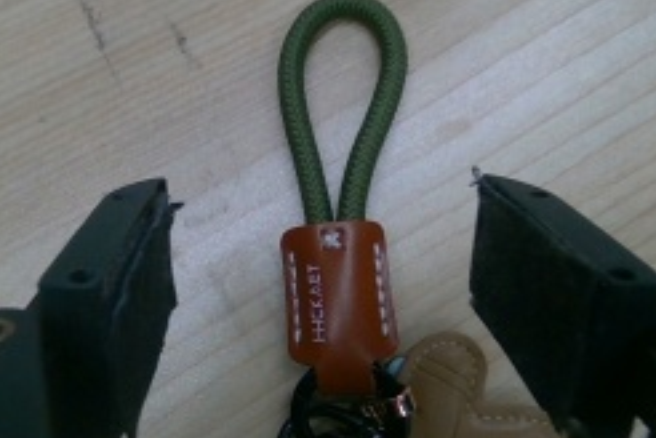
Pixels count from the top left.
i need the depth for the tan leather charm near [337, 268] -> 13.3 cm
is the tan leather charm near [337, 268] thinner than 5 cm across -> yes
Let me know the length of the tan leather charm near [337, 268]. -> 3.9 cm
